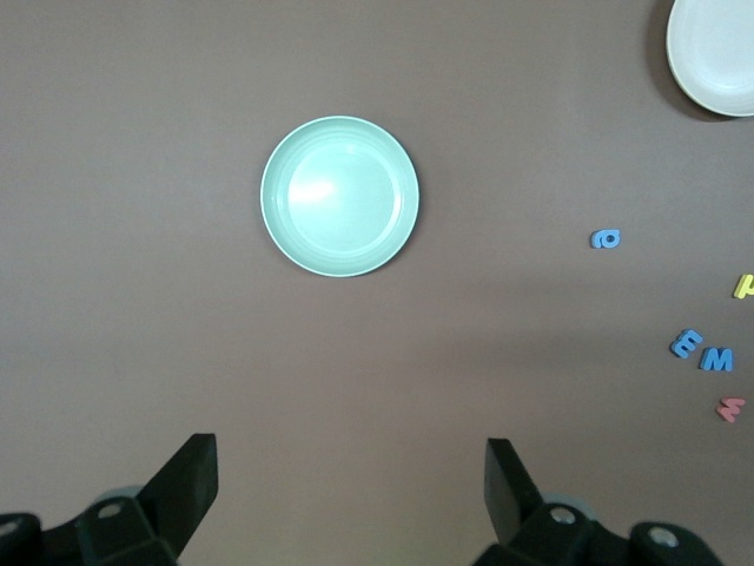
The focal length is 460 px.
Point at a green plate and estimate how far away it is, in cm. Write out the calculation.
Pixel: (339, 197)
Edges: (260, 196), (420, 196)
Size in pixels = 420 - 260 = 160 px
Physical size ≈ 20.1 cm
Depth = focal length × physical size / size in pixels = 460 × 20.1 / 160 = 57.8 cm
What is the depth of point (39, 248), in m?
0.609
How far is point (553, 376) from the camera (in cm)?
62.9
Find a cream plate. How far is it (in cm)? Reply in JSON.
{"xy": [712, 53], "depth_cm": 56.0}
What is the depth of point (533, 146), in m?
0.587
